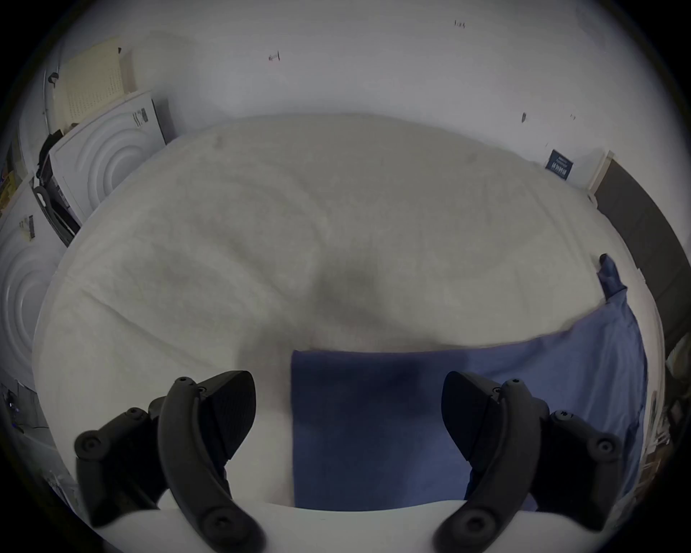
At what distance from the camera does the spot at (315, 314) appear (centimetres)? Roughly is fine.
14 centimetres
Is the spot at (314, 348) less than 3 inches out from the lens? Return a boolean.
false
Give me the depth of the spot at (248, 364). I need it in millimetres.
115 millimetres
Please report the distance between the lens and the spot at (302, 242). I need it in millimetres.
174 millimetres
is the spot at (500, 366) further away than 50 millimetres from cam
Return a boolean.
true
